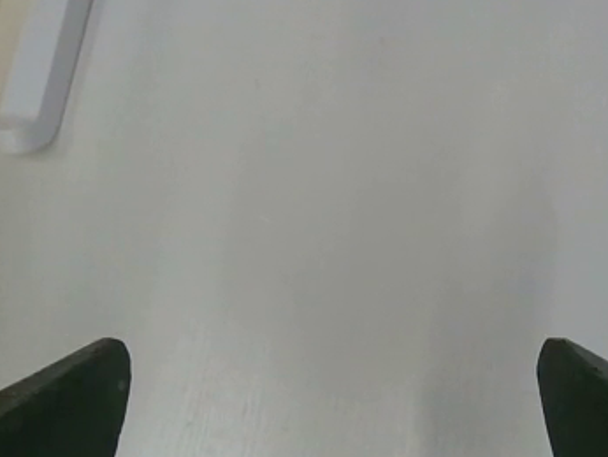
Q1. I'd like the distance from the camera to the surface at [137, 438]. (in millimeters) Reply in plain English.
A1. I'd say 358 mm.

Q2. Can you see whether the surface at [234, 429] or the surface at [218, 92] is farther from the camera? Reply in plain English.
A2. The surface at [218, 92], I'd say.

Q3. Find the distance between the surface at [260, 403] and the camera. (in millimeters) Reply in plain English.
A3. The camera is 339 mm from the surface at [260, 403].

